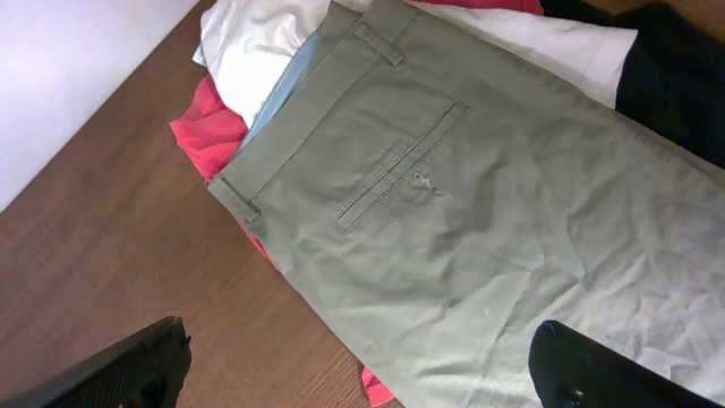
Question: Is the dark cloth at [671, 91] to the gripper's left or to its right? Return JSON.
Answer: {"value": "right"}

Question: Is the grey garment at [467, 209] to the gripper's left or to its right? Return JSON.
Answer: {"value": "right"}

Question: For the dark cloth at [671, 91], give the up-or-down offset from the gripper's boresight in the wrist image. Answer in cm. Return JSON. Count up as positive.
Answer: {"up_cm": 3.4}

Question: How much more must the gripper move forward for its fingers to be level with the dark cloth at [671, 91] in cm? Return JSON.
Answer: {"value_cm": 20.9}

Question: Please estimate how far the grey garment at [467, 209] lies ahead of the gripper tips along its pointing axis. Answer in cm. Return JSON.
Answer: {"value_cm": 16.9}

